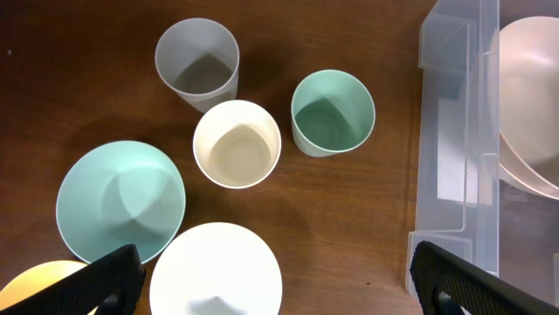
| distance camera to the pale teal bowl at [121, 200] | 31.0 cm |
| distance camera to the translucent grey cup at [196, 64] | 31.5 cm |
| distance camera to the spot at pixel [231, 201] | 32.0 cm |
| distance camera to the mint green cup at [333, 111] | 32.6 cm |
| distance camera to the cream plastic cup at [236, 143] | 32.5 cm |
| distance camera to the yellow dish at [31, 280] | 26.8 cm |
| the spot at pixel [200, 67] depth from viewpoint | 32.2 cm |
